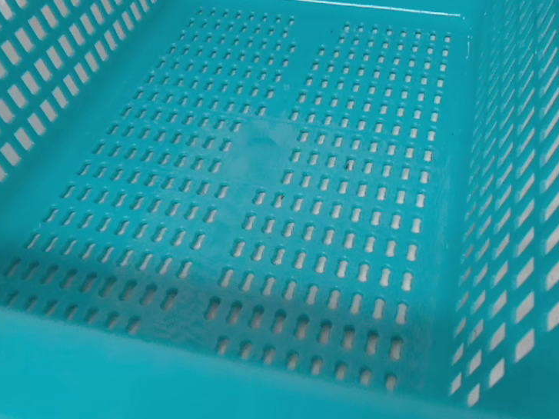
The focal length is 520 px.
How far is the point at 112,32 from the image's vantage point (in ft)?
1.074

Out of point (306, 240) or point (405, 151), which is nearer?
point (306, 240)

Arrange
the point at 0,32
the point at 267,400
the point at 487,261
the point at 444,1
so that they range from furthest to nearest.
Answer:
the point at 444,1
the point at 0,32
the point at 487,261
the point at 267,400

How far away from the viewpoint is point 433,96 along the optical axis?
0.961 feet

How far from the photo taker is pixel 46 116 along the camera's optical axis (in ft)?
0.900

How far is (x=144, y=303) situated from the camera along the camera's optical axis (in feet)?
0.682

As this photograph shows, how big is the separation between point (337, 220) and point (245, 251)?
0.143ft

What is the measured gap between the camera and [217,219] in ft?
0.789

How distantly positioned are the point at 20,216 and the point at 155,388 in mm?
201

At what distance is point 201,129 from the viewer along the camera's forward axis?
28.4cm

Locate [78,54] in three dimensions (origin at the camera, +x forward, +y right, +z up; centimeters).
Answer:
(29.7, -10.9, 7.7)

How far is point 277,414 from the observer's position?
0.065 m

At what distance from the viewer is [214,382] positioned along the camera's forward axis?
0.225ft

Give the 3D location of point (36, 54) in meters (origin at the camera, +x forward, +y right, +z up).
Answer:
(0.268, -0.119, 0.069)

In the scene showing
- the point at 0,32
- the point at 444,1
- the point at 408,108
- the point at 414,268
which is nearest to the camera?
the point at 414,268

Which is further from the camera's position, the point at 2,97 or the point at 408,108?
the point at 408,108

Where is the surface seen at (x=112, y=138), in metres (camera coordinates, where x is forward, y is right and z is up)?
(0.280, -0.087, 0.033)

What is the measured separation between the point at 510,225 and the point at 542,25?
0.242ft

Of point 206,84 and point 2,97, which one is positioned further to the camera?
point 206,84

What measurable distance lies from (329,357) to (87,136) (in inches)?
6.86

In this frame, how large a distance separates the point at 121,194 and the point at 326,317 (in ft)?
0.381

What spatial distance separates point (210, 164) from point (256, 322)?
92 mm

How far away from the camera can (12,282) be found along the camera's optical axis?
0.709ft
